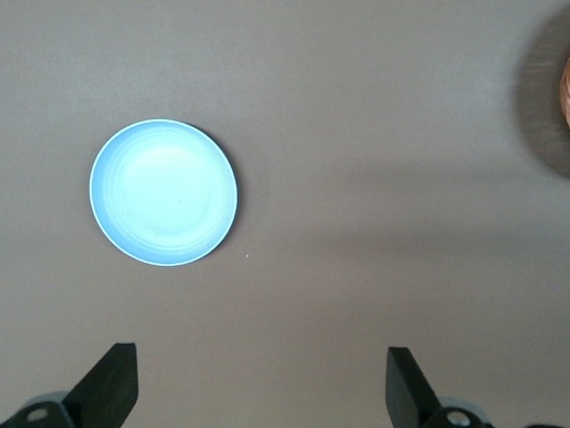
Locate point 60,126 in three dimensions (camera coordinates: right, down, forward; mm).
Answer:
(-306, -119, 576)

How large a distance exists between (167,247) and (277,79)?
276mm

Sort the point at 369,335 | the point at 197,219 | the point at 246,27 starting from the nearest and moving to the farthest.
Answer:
the point at 246,27
the point at 197,219
the point at 369,335

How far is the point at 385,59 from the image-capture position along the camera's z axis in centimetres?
55.4

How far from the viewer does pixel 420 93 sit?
1.844ft

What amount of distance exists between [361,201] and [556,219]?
0.280m

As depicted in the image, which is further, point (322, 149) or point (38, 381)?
point (38, 381)

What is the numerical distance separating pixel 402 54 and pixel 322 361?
1.488ft

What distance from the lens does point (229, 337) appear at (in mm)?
636

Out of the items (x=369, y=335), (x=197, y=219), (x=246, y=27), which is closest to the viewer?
(x=246, y=27)

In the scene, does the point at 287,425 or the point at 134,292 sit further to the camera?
the point at 287,425

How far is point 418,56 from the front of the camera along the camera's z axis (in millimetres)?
553

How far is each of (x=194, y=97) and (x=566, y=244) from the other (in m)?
0.564

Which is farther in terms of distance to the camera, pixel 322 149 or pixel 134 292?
pixel 134 292

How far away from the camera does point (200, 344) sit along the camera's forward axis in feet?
2.095

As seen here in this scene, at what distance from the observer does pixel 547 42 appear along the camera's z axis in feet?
1.796

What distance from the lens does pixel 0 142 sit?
581 millimetres

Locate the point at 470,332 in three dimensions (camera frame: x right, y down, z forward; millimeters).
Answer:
(278, 177, 630)

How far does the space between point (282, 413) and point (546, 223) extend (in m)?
0.483

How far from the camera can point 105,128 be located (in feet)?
1.890

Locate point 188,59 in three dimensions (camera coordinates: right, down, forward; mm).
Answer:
(-127, -203, 557)

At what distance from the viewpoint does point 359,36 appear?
0.548 metres

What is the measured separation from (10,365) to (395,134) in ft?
2.190
